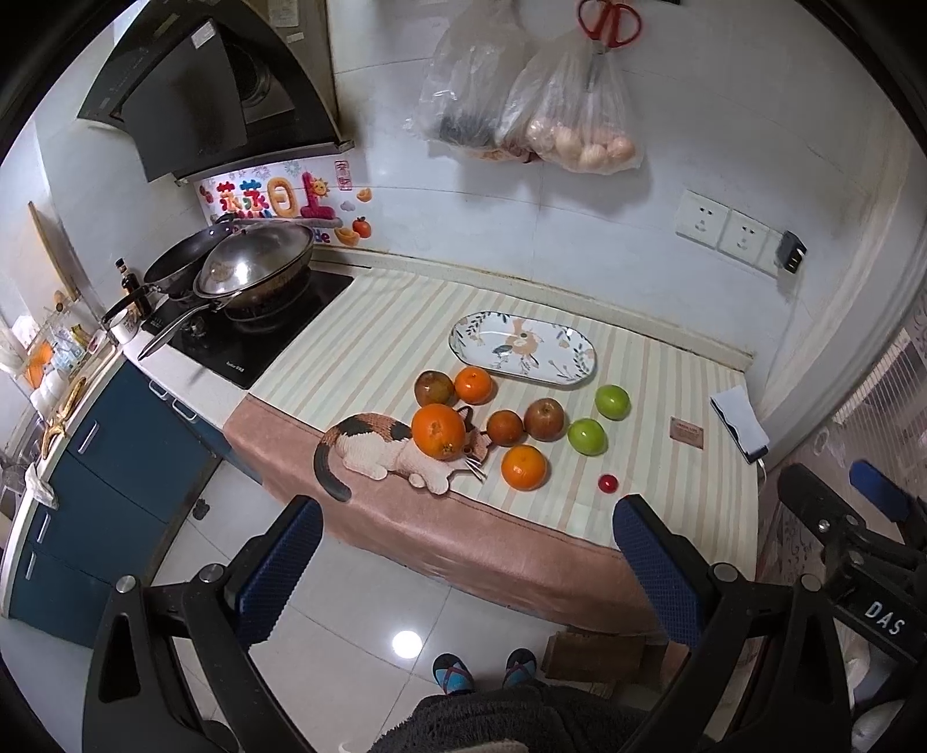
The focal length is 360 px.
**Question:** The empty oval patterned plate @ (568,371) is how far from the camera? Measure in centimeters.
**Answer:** Estimated at 64.1 cm.

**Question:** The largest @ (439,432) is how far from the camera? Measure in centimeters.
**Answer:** Estimated at 49.2 cm.

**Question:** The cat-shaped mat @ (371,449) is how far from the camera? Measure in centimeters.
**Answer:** Estimated at 55.3 cm.

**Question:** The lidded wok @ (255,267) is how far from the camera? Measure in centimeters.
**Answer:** Estimated at 63.2 cm.

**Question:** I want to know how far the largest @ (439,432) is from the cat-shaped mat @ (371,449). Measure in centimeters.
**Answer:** It's about 13.4 cm.

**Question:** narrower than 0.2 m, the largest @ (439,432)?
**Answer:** yes

